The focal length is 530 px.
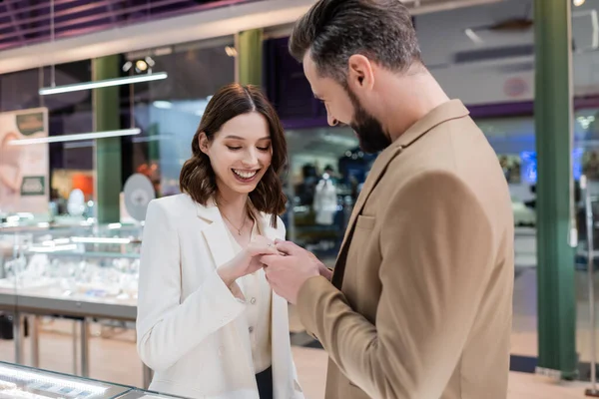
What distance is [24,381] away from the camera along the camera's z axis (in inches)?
46.6

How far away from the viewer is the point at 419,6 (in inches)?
221

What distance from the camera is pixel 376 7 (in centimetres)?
88

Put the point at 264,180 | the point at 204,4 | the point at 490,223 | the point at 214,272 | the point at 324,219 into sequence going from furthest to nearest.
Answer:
the point at 324,219 > the point at 204,4 > the point at 264,180 > the point at 214,272 > the point at 490,223

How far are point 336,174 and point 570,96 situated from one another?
10.3ft

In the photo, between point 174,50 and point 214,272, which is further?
point 174,50

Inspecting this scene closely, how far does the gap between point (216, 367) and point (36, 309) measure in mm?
2864

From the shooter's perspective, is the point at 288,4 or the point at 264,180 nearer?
the point at 264,180

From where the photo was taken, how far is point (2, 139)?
20.2ft

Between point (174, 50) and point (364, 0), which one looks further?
point (174, 50)

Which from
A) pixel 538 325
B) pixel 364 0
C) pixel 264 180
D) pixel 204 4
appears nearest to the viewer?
pixel 364 0

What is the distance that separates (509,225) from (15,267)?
3.94 meters

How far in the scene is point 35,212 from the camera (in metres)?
6.24

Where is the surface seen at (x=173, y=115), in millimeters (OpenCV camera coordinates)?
(-1549, -1035, 6508)

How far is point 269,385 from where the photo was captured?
147cm

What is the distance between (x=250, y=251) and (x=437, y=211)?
0.53 metres

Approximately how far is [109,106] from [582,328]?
5.71 m

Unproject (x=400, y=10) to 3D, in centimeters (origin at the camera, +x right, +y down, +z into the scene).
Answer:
(17, -32, 91)

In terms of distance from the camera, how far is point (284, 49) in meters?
6.31

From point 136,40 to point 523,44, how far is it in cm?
429

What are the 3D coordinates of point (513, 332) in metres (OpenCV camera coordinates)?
(2.20, 1.37, 5.45)

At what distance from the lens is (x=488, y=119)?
237 inches

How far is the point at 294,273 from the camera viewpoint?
0.94 metres
